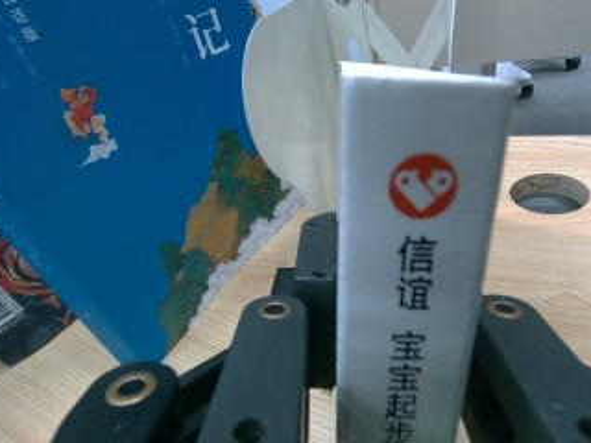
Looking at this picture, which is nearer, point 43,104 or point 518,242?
point 43,104

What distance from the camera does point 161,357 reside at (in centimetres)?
24.1

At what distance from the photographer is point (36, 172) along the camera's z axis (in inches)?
6.96

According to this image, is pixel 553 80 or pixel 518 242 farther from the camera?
pixel 553 80

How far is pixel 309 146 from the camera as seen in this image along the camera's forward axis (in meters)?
0.208

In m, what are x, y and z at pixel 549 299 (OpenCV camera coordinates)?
(0.132, 0.041, 0.197)

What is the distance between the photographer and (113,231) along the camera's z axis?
0.684 ft

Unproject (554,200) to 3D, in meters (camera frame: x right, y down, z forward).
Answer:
(0.190, -0.016, 0.276)

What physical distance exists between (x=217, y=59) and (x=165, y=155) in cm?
6.8

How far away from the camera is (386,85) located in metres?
0.044

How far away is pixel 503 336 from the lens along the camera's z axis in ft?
0.204

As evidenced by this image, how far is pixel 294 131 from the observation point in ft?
0.659

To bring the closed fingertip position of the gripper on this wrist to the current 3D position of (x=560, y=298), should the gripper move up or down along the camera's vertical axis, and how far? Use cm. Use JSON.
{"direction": "down", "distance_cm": 3.3}

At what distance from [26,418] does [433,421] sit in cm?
25.6

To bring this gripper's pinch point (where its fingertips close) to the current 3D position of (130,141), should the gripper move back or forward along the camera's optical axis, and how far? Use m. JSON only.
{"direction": "forward", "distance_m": 0.098}

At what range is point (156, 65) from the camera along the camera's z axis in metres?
0.214

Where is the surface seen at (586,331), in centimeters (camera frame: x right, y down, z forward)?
(13.8, 5.2, 17.7)

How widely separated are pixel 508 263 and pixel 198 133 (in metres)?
0.198

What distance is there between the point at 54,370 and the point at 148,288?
9.3cm

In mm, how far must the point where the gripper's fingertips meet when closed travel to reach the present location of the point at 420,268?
58

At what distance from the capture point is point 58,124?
0.181 m

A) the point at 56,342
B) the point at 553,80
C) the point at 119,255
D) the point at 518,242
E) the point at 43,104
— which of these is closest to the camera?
the point at 43,104

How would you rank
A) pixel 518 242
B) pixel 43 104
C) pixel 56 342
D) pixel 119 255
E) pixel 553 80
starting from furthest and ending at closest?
pixel 553 80 > pixel 56 342 > pixel 518 242 > pixel 119 255 > pixel 43 104

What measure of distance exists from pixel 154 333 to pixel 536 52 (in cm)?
136.8

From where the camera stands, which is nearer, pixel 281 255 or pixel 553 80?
pixel 281 255

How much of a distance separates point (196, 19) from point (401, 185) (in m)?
0.222

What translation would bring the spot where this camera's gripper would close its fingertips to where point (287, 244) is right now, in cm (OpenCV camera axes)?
(-2.5, 1.1, 18.8)
